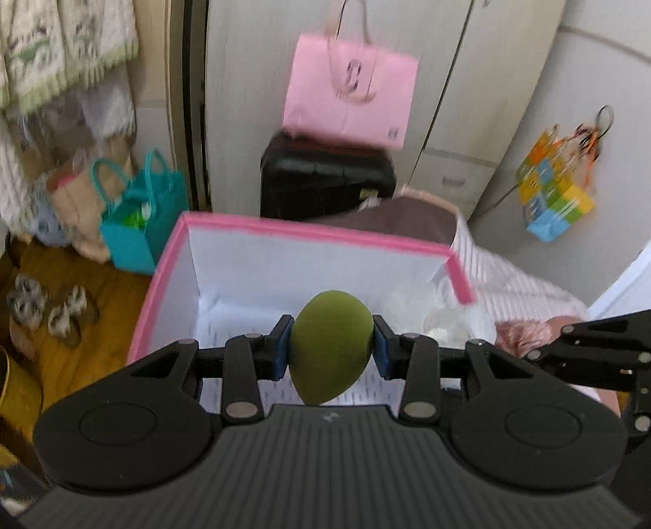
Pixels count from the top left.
Which of the colourful bag at pixel (558, 191) and the teal bag at pixel (138, 220) is at the greater distance from the camera? the teal bag
Which of the green egg-shaped sponge at pixel (332, 322) and the black suitcase at pixel (326, 179) is at the greater distance from the camera? the black suitcase
Which of the pink tote at pixel (350, 94) and point (461, 208) is at the greater distance from the camera? point (461, 208)
Which of point (287, 482) and point (118, 33) is at the greater distance from the camera? point (118, 33)
Which of point (320, 249) and point (149, 217) is at the greater distance from the camera? point (149, 217)
Compute the norm of the vector from point (73, 219) to the black suitcase at pixel (326, 179). Answer in millimeters. 771 millimeters
How far from the camera would you say point (340, 149) is, in millimeters? 768 millimeters
